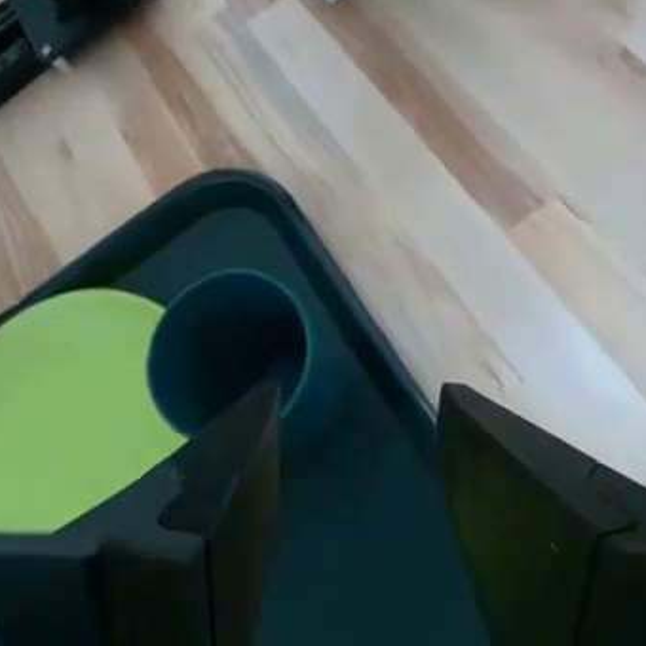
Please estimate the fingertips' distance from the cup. 23.6 cm
